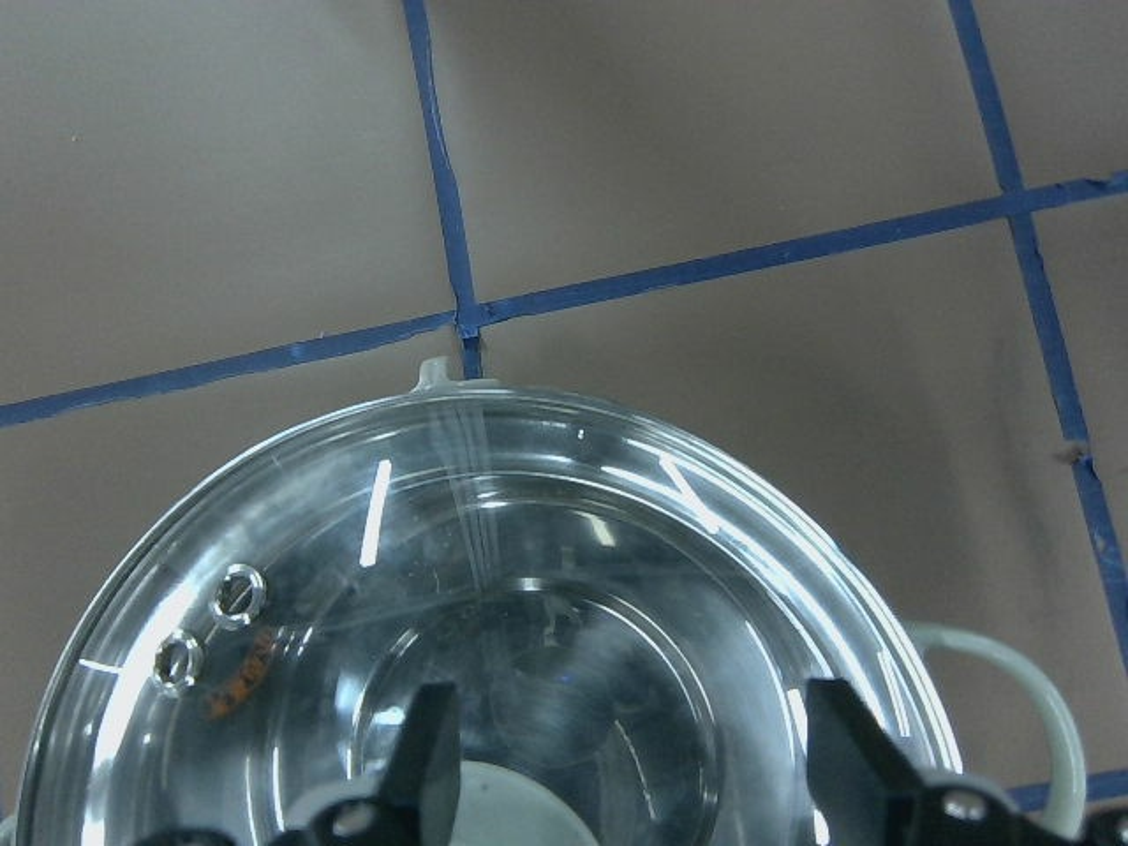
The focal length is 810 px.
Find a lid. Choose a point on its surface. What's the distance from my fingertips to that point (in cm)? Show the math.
Where the fingertips would meet: pixel (629, 724), depth ≈ 16.0 cm
Lid: pixel (624, 600), depth ≈ 28.5 cm
Forward = object depth - fingertip depth = 28.5 - 16.0 = 12.5 cm
Right of the fingertips ≈ 0.7 cm
Down from the fingertips ≈ 0.4 cm
Distance = √(forward² + right² + down²) = √(12.5² + 0.7² + 0.4²) = 12.5 cm
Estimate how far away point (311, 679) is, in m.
0.28
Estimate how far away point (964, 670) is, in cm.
32.5
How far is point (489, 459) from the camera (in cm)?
23.9
